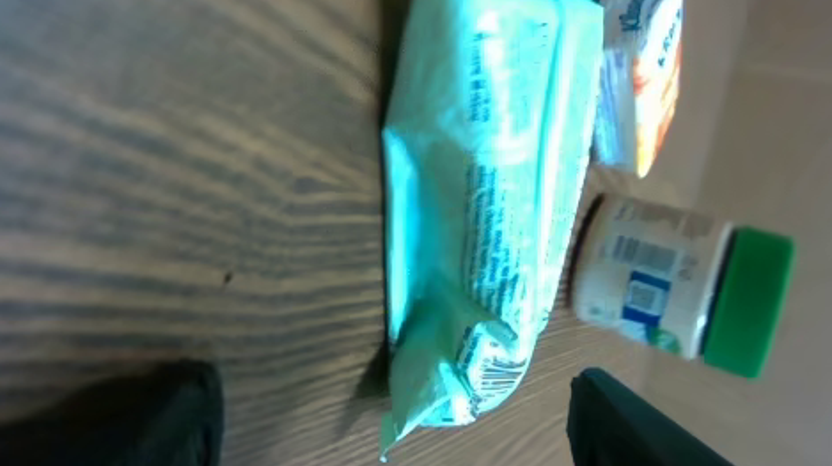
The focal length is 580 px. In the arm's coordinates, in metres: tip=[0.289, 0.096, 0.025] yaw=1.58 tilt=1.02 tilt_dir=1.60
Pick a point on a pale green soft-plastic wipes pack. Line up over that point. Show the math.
Pale green soft-plastic wipes pack: pixel (490, 116)
Where the gripper would land: (263, 330)
Error right in the picture ≈ 0.034 m
Error up in the picture ≈ 0.039 m
Picture right, in the arm's axes = (cos(yaw), sin(yaw)) = (cos(1.58), sin(1.58)) = (-0.009, 1.000)
Picture up, in the arm's axes = (-sin(yaw), cos(yaw)) = (-1.000, -0.009)
Move = error right × picture right + error up × picture up = 0.034 × (-0.009, 1.000) + 0.039 × (-1.000, -0.009) = (-0.039, 0.034) m
Goal = tip + move = (0.289, 0.096) + (-0.039, 0.034) = (0.250, 0.130) m
Length of the move = √((-0.039)² + 0.034²) = 0.052 m
Lined up before moving (within 0.02 m)? 0.052 ≥ 0.02, so no
